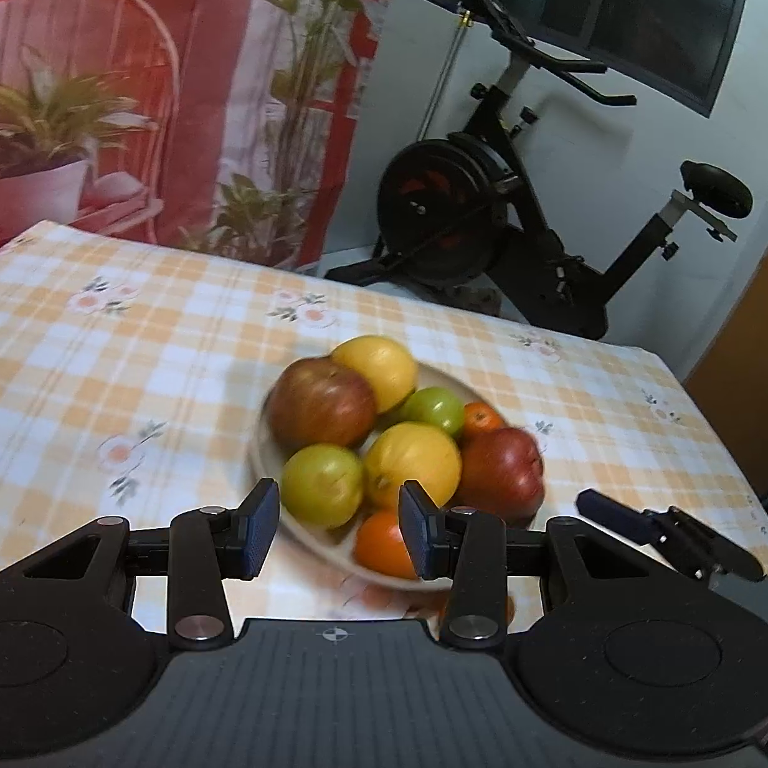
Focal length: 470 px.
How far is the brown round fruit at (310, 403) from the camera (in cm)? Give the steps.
Physical size ≈ 6.8 cm
Endpoints: (266, 407), (375, 398)
Size in pixels = √((375 - 266)² + (407 - 398)²) = 109 px
Distance = focal length × physical size / size in pixels = 470 × 6.8 / 109 = 29.3 cm
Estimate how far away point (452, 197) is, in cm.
129.2
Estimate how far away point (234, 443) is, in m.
0.304
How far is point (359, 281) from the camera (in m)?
1.528
